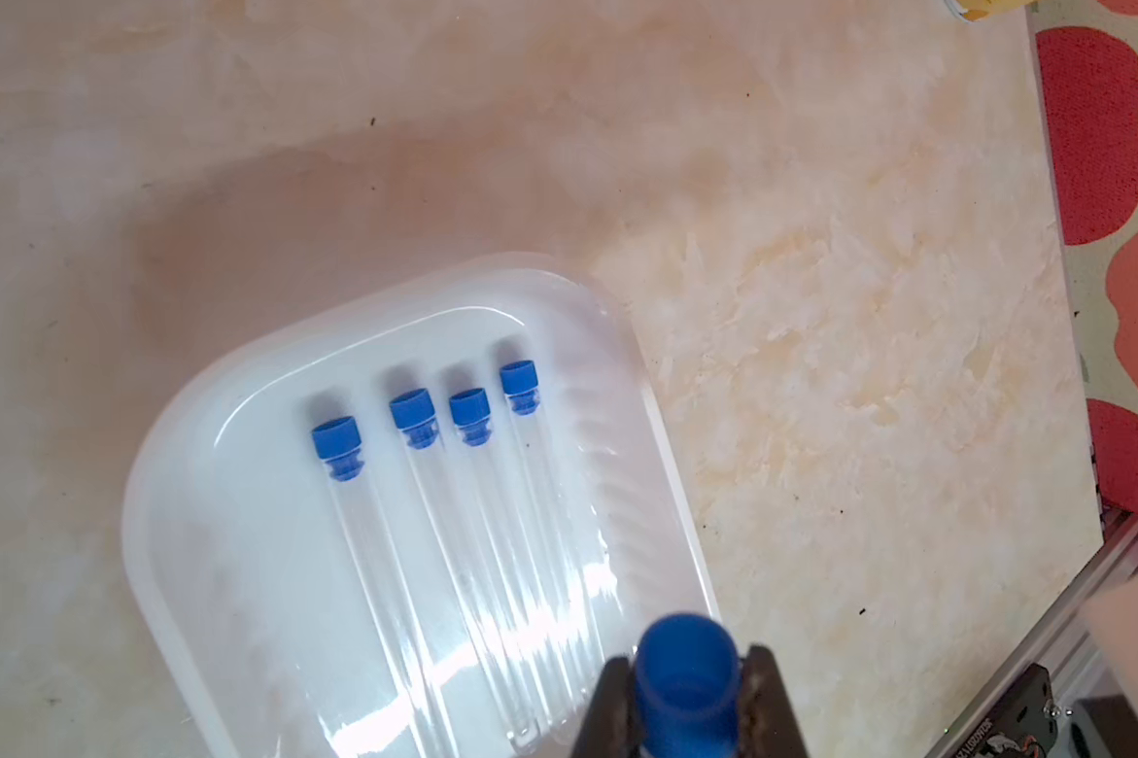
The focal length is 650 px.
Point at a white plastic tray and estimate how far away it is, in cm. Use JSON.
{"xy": [236, 554], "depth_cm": 23.6}
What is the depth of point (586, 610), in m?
0.313
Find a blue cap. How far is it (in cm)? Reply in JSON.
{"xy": [690, 655], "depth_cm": 9.0}
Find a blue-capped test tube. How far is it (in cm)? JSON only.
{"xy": [340, 440], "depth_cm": 24.8}
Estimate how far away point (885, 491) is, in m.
0.438
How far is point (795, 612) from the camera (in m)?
0.394
